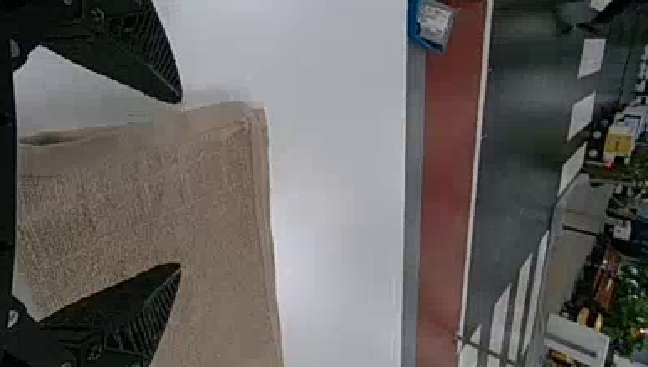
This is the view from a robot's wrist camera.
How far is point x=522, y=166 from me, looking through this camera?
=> 3902 millimetres
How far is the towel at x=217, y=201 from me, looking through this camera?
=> 286 millimetres
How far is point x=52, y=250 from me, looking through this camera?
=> 211 millimetres
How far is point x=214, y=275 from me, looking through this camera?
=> 296 millimetres
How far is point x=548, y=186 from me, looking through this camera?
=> 4991 millimetres
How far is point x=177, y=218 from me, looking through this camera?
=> 264 millimetres
